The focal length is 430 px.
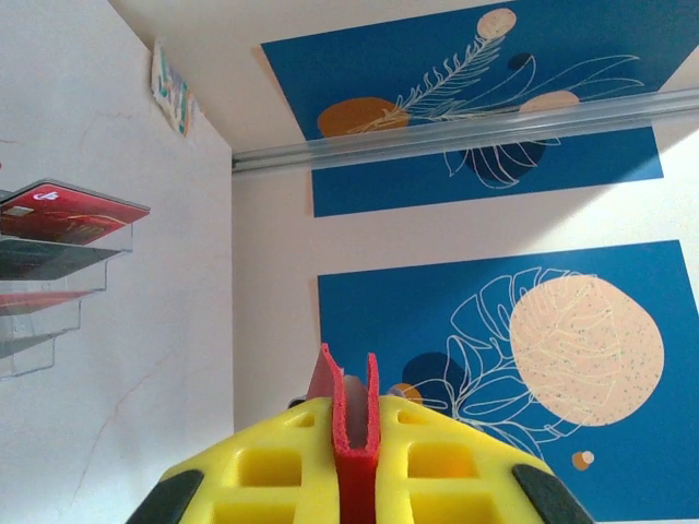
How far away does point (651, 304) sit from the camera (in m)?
0.697

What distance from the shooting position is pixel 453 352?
2.360ft

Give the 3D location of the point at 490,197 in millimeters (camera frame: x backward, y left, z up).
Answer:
(-775, -255, 116)

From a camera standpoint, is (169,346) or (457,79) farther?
(457,79)

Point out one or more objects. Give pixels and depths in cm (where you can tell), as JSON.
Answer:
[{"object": "cards", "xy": [66, 209], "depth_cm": 22.9}, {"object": "clear stepped stand", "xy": [44, 329]}]

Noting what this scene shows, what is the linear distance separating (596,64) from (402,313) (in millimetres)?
499

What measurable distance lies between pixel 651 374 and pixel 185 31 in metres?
0.837

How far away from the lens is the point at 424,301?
0.746m

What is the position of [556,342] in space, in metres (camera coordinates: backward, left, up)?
(-0.702, -0.339, -0.133)

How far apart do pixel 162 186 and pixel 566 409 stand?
0.677m

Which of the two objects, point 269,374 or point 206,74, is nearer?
point 206,74

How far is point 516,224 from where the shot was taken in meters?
0.758

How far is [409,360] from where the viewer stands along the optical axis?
0.724 m

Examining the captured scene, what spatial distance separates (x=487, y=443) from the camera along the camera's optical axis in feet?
0.229

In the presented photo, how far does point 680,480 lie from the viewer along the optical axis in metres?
0.634

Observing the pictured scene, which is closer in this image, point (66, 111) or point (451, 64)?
point (66, 111)

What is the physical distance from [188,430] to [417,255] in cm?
45.7

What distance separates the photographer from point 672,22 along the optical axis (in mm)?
586
